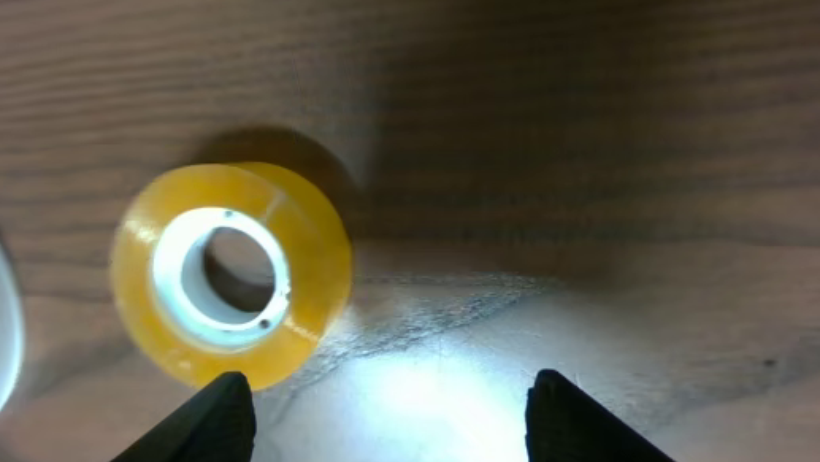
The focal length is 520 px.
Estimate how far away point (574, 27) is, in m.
0.113
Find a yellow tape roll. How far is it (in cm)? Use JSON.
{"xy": [205, 338], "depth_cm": 12.5}
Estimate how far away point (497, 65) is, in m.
0.117
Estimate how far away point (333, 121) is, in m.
0.126
